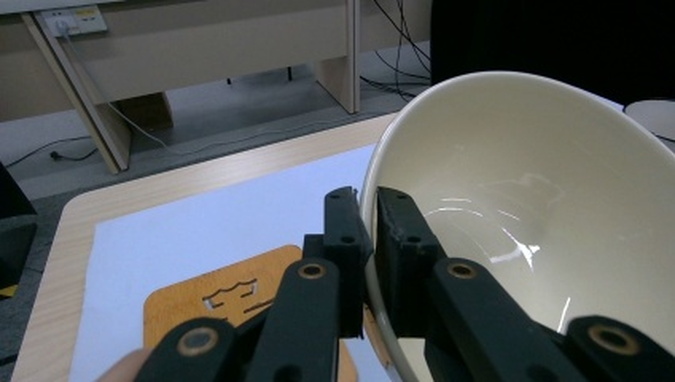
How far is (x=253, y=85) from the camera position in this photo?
2.298 meters

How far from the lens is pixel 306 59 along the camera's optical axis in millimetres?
1651

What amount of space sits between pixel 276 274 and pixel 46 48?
1.454 metres

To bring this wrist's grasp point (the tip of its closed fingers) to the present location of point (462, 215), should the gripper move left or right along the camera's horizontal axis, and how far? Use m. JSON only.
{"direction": "right", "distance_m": 0.045}

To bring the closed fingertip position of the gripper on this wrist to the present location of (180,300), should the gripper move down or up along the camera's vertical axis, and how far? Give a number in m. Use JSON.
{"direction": "down", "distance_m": 0.084}

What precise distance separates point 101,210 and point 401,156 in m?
0.435

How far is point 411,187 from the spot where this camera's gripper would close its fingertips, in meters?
0.026

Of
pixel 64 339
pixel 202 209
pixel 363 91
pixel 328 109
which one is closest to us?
pixel 64 339

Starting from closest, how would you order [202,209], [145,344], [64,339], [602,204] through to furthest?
1. [602,204]
2. [145,344]
3. [64,339]
4. [202,209]

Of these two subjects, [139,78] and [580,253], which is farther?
[139,78]

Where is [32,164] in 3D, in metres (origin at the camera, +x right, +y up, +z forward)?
(-1.490, 0.132, 1.677)

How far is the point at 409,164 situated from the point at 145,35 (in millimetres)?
1535

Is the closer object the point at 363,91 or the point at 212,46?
the point at 212,46

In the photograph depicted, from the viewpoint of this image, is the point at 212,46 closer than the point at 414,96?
Yes

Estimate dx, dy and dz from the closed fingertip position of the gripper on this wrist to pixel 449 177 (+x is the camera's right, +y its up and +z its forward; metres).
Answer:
(0.036, 0.013, 0.024)

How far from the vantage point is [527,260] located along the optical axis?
0.144 meters

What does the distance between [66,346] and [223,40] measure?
4.609 feet

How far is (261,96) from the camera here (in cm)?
215.8

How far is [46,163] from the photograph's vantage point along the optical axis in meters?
1.680

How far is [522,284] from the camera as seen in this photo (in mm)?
139

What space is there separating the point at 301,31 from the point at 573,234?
1618 millimetres

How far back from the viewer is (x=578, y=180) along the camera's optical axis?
12.6 centimetres

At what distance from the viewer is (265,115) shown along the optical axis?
1975 millimetres

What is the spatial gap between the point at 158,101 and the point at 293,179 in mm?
1731

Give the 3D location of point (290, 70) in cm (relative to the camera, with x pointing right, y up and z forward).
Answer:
(-31.9, 83.9, 239.2)

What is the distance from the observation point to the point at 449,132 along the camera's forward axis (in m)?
0.120

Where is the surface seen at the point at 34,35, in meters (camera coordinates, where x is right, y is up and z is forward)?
(-1.042, 0.538, 1.182)
